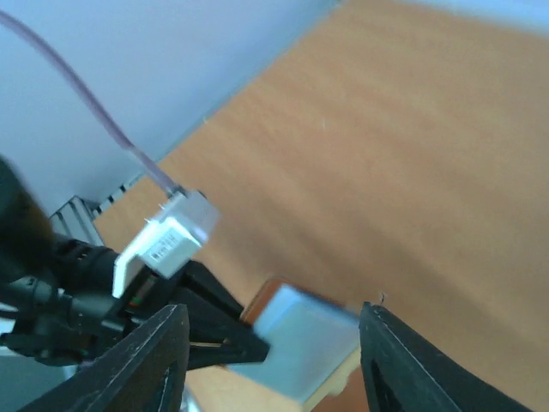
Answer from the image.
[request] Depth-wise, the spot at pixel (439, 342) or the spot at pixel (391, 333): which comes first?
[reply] Closer: the spot at pixel (391, 333)
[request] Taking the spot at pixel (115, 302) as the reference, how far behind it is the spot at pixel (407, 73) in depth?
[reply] Around 33.4 cm, I think.
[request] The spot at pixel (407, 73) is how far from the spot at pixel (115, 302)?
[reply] The distance is about 53.5 cm.
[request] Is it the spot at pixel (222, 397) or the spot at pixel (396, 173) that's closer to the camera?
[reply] The spot at pixel (222, 397) is closer to the camera.
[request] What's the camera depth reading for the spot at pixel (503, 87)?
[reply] The spot at pixel (503, 87) sits about 47.4 cm away.
